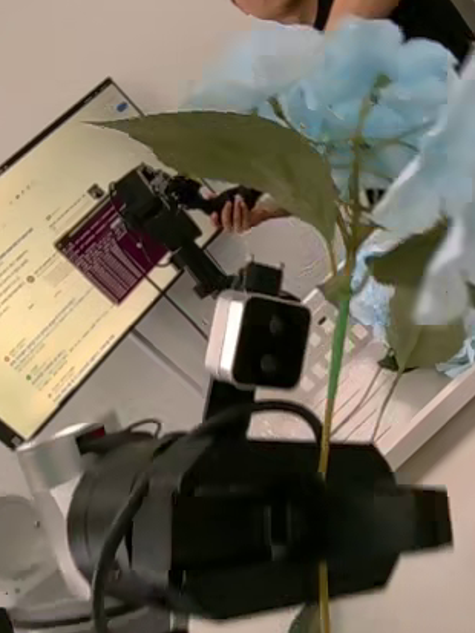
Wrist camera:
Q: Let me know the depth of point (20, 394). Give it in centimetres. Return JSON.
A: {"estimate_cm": 185.6}
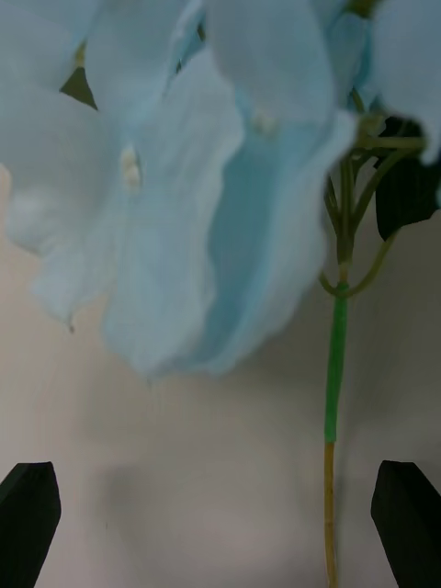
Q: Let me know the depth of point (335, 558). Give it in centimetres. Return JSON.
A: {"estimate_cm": 11.3}
